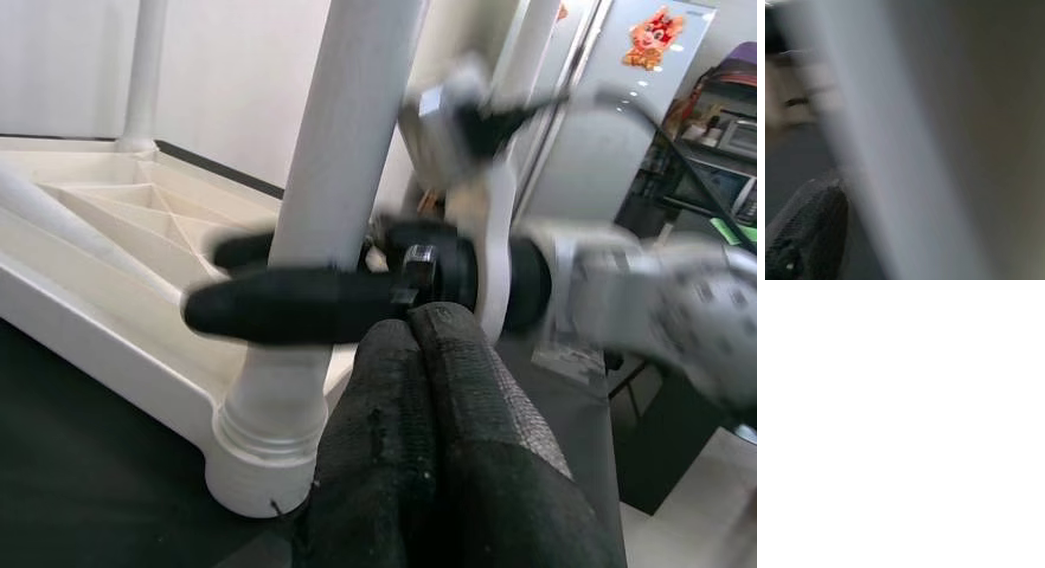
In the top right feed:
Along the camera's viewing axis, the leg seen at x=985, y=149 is 5.8 cm out.
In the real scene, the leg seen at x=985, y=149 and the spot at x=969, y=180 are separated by 0.7 cm, point to point.
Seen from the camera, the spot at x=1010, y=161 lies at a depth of 5.9 cm.
